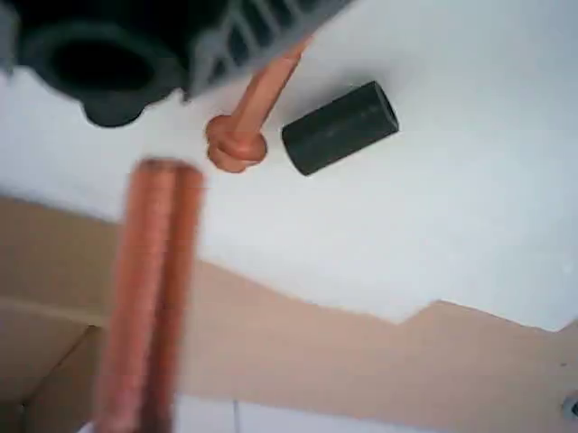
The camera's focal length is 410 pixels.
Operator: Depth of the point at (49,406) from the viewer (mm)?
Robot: 232
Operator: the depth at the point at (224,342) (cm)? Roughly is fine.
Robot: 24
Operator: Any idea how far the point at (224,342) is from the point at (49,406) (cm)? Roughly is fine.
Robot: 10
